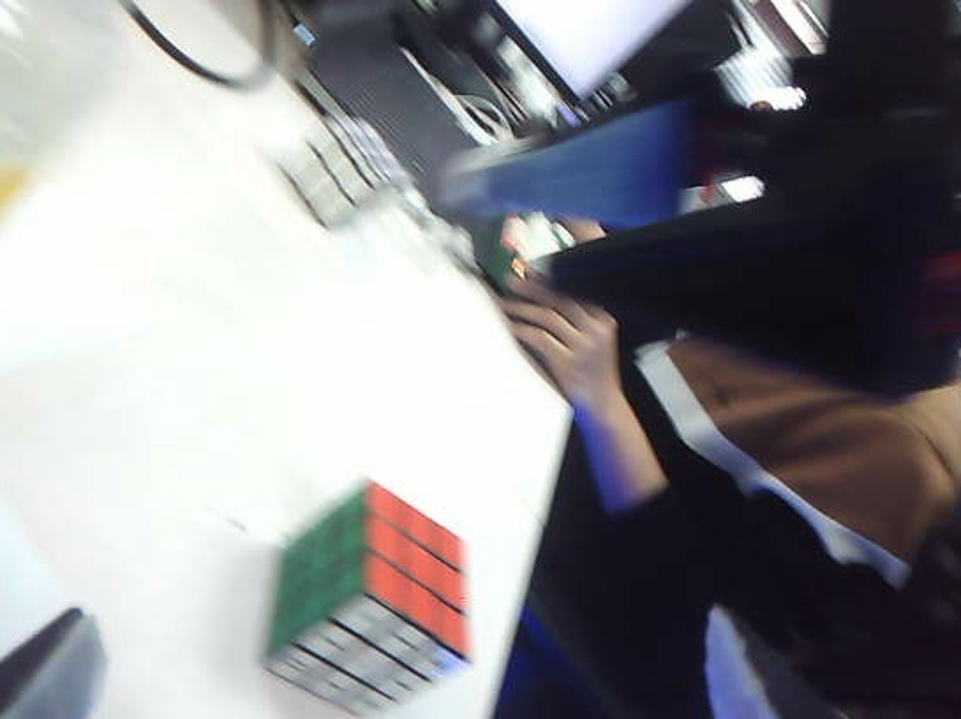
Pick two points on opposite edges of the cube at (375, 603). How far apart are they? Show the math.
Physical size ≈ 8.7 cm
Opposite edges: (283, 557), (467, 650)
Size in pixels = √((467 - 283)² + (650 - 557)²) = 206 px
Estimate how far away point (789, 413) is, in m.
0.768
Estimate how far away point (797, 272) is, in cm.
18.5
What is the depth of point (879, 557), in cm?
70.0
